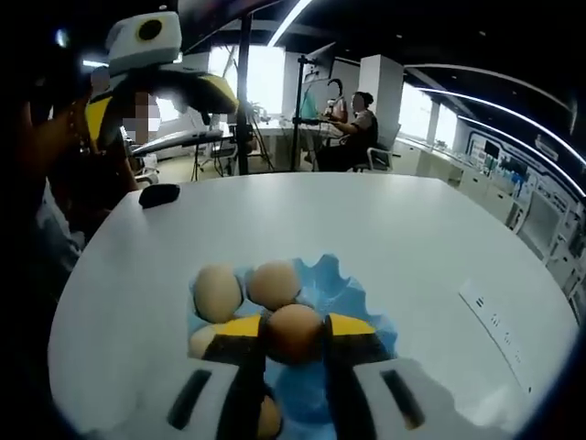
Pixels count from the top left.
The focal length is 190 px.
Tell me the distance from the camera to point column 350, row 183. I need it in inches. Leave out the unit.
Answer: 18.5
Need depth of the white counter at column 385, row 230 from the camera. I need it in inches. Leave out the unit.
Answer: 11.7
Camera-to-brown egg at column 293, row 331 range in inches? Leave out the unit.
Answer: 3.9
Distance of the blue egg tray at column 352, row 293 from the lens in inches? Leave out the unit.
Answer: 6.0
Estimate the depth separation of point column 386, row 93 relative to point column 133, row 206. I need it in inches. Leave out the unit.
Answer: 103.2
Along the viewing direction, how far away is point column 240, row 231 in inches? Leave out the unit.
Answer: 10.6
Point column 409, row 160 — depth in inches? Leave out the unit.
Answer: 96.1
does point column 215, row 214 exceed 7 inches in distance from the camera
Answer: Yes.
